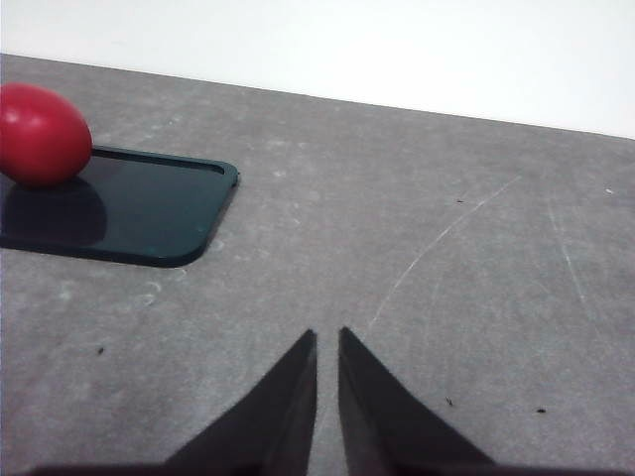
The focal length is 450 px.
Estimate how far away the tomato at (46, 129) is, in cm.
36.1
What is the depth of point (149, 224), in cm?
34.5
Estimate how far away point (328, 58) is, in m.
0.660
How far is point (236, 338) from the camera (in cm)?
26.9
